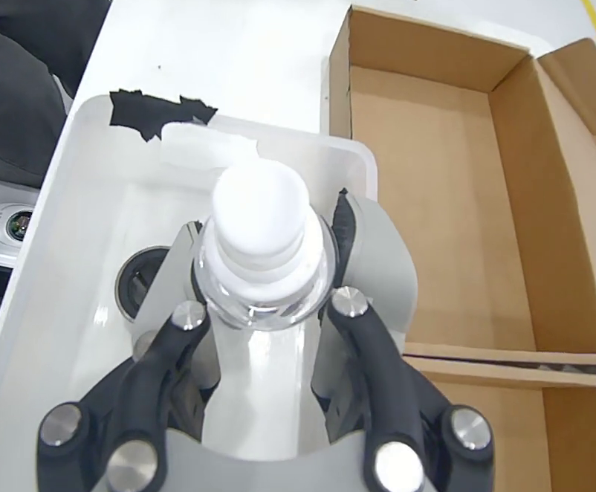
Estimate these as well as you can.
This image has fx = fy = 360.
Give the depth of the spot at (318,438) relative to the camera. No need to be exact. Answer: About 10 in.
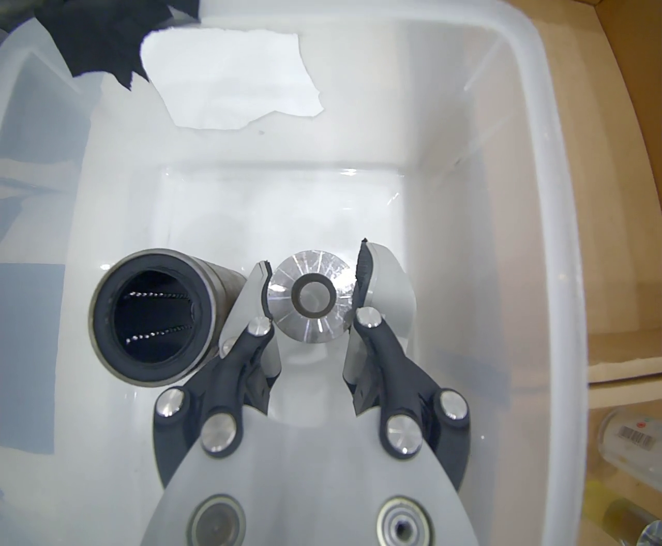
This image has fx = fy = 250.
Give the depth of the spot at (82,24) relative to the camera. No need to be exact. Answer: About 3 in.
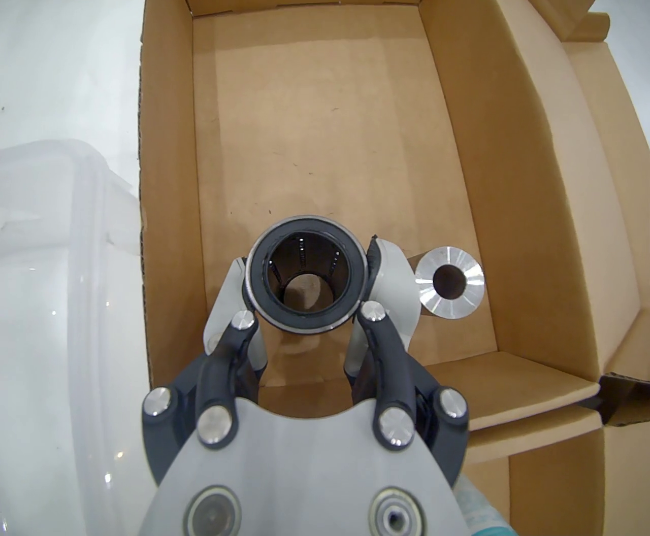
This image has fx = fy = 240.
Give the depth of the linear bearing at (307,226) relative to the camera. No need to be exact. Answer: About 4 in.
